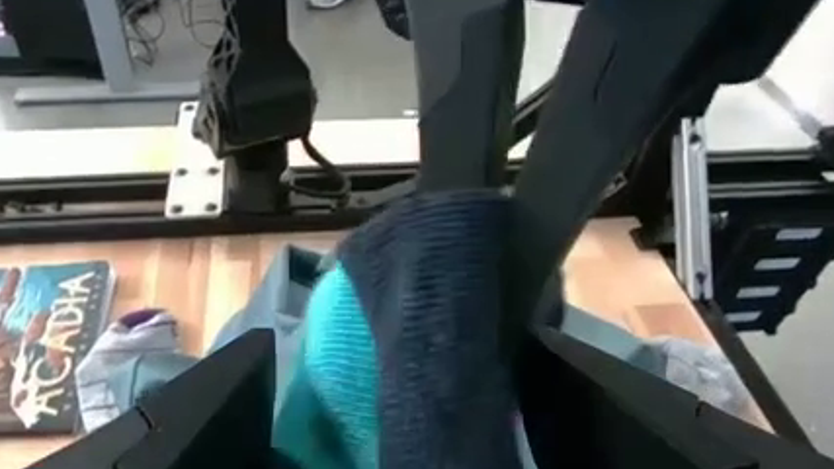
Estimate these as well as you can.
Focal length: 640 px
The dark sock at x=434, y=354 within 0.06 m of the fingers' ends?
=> yes
